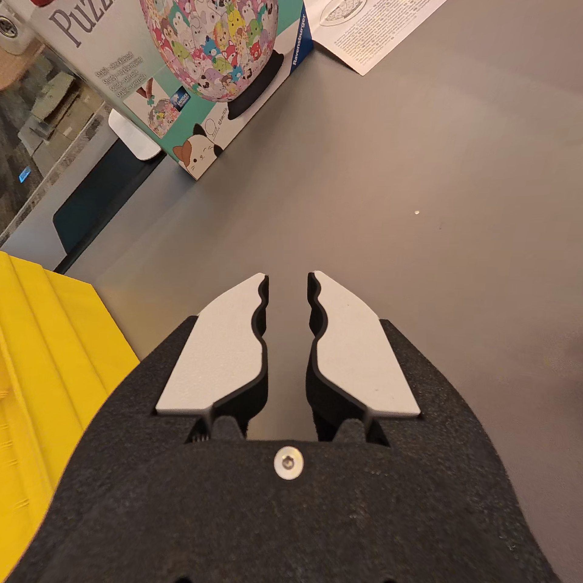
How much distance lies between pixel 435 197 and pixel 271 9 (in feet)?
0.728

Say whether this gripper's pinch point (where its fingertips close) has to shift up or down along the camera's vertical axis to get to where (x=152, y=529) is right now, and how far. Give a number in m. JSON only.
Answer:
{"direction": "down", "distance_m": 0.048}

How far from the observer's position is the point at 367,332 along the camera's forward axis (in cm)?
8.8

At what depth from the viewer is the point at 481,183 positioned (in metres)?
0.174

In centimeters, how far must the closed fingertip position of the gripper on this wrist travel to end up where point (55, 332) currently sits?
19.3

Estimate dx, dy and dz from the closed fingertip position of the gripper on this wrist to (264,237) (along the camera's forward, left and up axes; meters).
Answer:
(0.084, 0.024, 0.041)

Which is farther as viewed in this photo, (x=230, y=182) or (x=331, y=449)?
(x=230, y=182)

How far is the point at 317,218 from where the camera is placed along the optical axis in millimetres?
213

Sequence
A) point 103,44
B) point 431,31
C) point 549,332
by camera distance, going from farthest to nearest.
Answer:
point 431,31 > point 103,44 > point 549,332

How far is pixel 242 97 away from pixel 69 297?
0.874ft

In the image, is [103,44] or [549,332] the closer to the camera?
[549,332]

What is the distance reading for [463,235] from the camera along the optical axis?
170 millimetres

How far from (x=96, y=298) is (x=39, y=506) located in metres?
0.210

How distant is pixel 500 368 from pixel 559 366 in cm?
2.7

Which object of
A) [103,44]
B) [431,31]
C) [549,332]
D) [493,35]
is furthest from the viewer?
[431,31]

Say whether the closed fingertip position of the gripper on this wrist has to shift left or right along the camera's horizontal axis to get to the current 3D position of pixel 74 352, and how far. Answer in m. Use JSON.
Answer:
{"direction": "left", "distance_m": 0.166}

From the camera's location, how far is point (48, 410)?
0.460 ft

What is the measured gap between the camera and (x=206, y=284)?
0.239 meters

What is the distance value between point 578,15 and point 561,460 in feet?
0.982

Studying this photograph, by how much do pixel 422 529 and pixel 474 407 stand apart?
0.455 ft

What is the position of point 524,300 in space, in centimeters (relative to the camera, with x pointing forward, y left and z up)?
(14.9, -14.2, -0.6)

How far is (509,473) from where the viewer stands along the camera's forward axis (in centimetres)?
13.4

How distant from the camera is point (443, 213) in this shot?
0.583 feet

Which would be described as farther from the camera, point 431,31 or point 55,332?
point 431,31

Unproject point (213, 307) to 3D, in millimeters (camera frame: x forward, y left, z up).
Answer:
(98, 32, -7)

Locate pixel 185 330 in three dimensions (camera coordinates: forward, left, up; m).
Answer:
(0.087, 0.038, -0.014)

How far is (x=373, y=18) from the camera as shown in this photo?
240 mm
